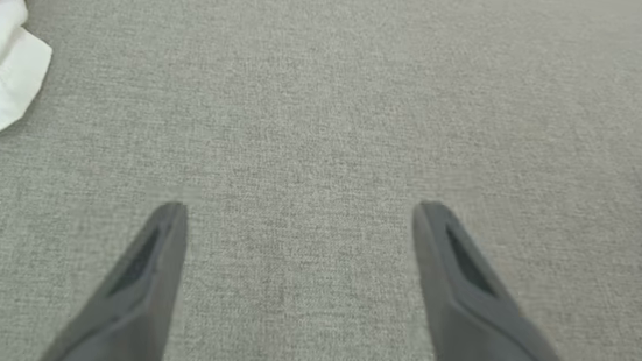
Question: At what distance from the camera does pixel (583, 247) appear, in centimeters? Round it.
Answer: 24 cm

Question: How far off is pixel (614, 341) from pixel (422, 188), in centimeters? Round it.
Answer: 9 cm

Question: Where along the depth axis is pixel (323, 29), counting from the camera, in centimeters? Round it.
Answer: 30 cm

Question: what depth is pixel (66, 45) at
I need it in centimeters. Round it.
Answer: 25 cm

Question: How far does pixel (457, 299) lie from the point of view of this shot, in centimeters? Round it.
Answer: 8 cm

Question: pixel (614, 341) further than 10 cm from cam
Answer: yes

